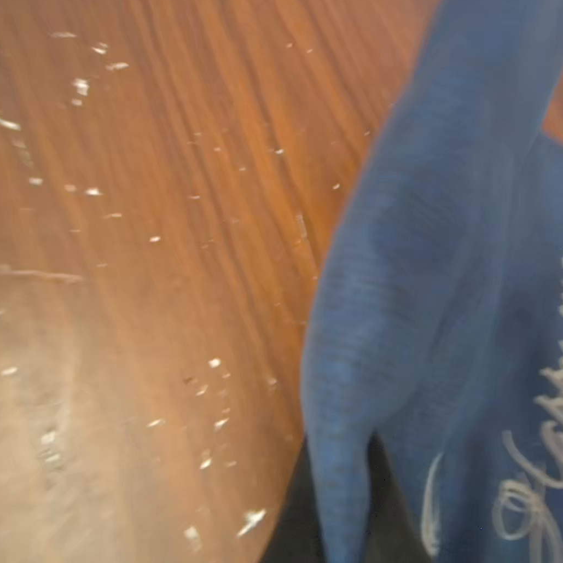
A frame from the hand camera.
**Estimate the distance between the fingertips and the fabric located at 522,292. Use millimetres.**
135 mm

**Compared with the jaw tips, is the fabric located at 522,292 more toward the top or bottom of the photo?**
top

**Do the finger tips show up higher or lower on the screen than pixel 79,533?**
higher

